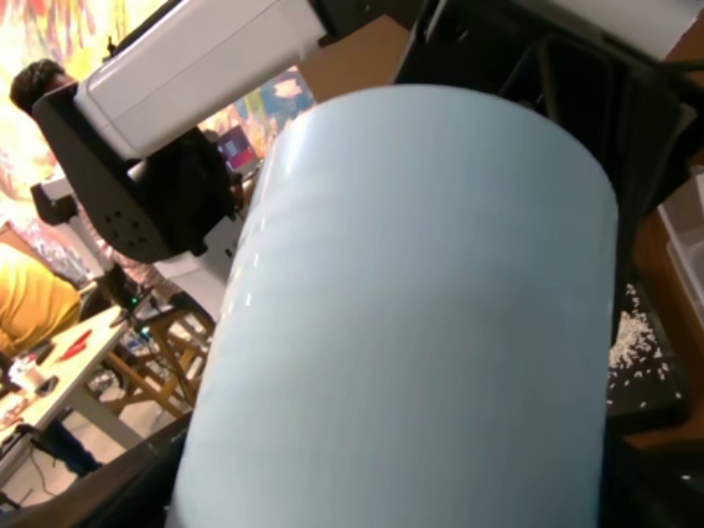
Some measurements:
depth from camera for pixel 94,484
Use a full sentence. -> As far as I can tell, pixel 94,484 is 2.6 in from the camera.
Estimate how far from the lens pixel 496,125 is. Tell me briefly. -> Measured from the camera, pixel 496,125 is 3.0 in away.
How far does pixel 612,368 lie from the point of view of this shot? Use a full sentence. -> Seen from the camera, pixel 612,368 lies at a depth of 19.6 in.
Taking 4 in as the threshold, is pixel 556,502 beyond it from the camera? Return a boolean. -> false
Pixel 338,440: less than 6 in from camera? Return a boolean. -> true
